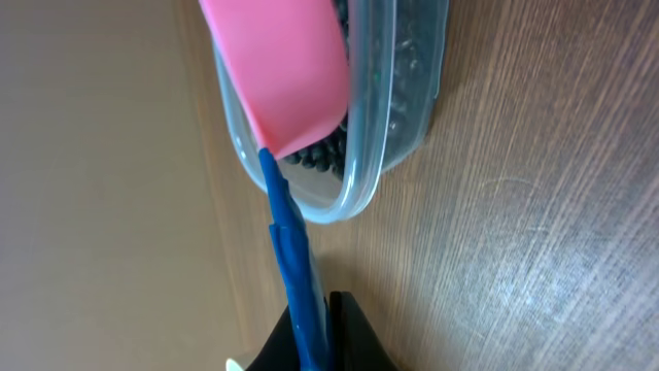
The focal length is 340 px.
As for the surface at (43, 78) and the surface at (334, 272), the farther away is the surface at (43, 78).
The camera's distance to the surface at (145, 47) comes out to 42.3 centimeters.
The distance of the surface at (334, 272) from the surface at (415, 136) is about 18.7 centimeters.
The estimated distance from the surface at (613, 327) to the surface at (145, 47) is 50.9 centimeters.
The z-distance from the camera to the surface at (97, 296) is 48.4 centimeters.
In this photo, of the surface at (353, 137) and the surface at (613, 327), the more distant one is the surface at (613, 327).
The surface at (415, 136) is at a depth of 16.6 centimeters.
